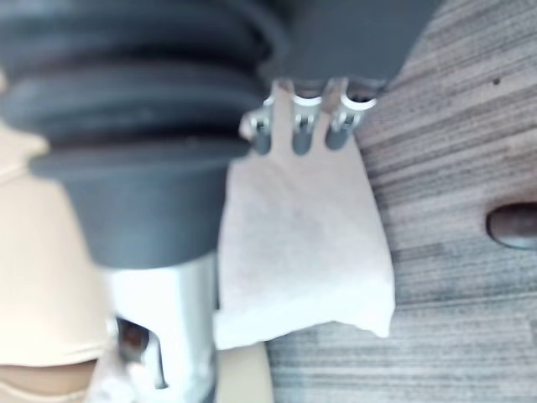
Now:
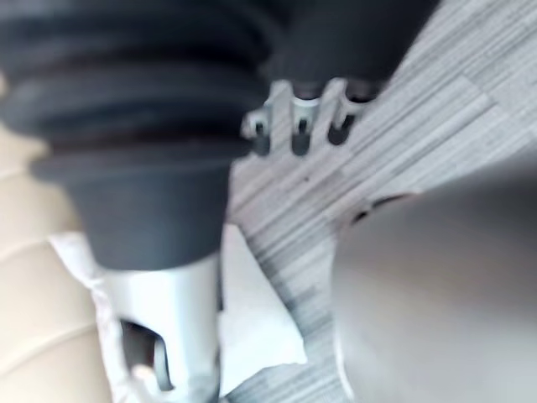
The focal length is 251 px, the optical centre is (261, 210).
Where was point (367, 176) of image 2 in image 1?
out of view
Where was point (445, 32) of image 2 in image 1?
out of view
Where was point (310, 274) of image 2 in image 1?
[443, 225]
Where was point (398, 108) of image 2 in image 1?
out of view
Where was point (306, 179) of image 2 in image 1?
[496, 81]
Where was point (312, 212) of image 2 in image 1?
[486, 136]
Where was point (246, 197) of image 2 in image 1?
hidden
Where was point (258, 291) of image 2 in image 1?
[361, 218]
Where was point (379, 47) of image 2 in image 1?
on the gripper
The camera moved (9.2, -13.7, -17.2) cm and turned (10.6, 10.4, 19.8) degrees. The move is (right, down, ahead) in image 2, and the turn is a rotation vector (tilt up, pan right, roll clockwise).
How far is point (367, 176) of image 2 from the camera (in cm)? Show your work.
Same point in image 1: out of view, so can't triangulate
Depth by eye ~ 57.7 cm
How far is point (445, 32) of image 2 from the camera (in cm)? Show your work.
Same point in image 1: out of view, so can't triangulate
Depth by eye ~ 55.7 cm
